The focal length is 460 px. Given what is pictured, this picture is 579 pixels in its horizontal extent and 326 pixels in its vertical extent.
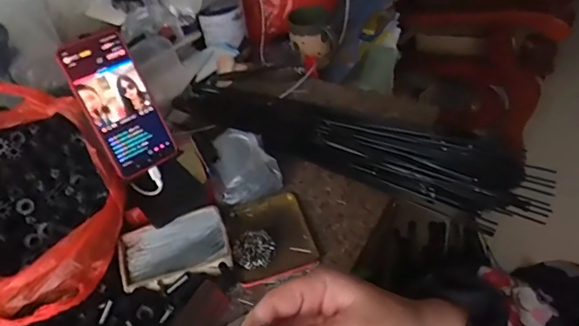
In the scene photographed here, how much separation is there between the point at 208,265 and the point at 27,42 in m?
0.444

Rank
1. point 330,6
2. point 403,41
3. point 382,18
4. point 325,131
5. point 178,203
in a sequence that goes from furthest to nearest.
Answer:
point 403,41 → point 382,18 → point 330,6 → point 325,131 → point 178,203

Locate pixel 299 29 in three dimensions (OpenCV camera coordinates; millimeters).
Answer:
(18, -261, 891)

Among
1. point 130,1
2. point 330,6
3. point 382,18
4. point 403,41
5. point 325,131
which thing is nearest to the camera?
point 325,131

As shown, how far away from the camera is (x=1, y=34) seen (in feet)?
2.084

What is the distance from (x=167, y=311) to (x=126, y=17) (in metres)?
0.559

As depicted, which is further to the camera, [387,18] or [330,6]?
[387,18]

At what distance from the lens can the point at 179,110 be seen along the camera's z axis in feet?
2.559

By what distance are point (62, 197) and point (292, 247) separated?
282 mm

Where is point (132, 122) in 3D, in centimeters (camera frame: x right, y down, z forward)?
(-18.6, -4.8, 54.5)

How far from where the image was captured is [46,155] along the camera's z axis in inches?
22.01

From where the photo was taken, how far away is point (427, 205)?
0.600m

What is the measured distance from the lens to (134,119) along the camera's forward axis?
1.793 ft

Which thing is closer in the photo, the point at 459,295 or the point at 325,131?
the point at 459,295

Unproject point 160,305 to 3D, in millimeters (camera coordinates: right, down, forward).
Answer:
(-146, 161, 517)

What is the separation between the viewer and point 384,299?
29.0cm

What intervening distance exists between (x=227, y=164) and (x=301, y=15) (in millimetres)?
409

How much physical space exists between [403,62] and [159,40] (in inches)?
39.69

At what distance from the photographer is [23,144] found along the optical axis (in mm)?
559

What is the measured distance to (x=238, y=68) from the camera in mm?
866

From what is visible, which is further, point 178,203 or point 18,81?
point 18,81

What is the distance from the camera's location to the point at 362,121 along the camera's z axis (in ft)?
2.247

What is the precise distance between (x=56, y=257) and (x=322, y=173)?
351 mm
